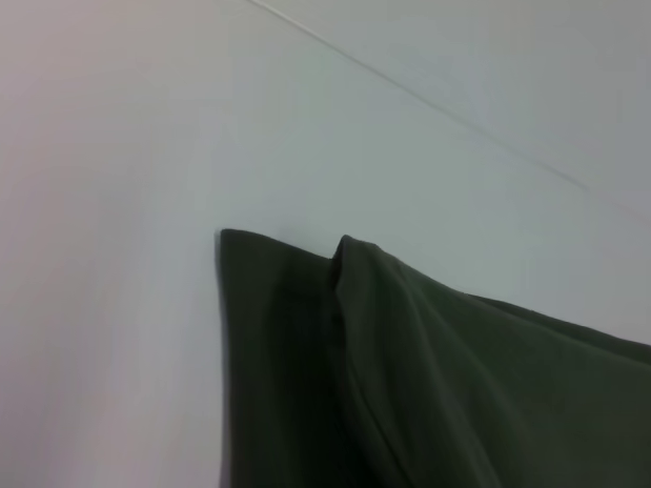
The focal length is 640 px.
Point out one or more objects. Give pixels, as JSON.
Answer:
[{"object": "shirt", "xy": [466, 389]}]

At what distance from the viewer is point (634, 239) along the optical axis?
41.6cm

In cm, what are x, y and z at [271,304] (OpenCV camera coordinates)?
(-2.0, 2.3, 23.9)

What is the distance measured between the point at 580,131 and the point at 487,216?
0.165 metres

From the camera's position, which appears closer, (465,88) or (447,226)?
(447,226)

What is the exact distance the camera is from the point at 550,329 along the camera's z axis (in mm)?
327

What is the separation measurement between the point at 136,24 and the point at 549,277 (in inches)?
9.44

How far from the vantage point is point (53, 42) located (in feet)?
0.835

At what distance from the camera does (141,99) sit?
26.2 centimetres

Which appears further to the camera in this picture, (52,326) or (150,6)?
(150,6)

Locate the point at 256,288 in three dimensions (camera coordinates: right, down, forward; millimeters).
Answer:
(-26, 17, 238)

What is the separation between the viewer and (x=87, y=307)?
20.1cm

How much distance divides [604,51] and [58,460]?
0.570m

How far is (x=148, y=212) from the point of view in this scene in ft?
0.766

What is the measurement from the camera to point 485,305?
1.001 feet

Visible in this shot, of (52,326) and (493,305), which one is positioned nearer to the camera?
(52,326)

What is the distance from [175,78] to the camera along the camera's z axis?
0.915ft

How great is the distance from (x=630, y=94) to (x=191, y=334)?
19.14 inches
